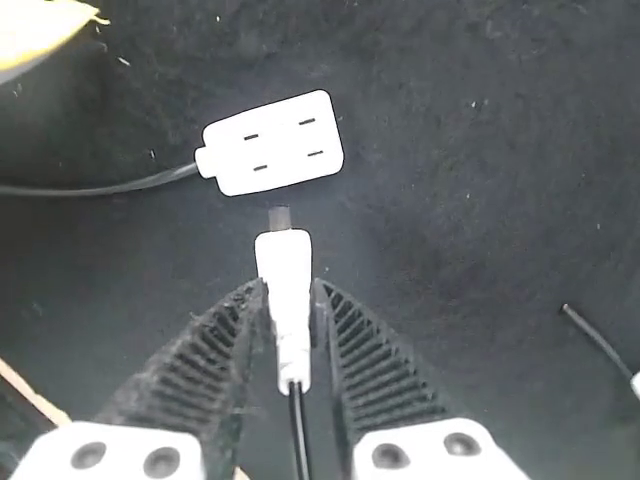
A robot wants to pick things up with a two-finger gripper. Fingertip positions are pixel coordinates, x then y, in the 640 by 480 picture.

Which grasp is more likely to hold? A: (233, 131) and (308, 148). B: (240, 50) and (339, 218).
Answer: B

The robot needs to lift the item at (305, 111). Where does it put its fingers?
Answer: [[248, 78], [286, 208]]

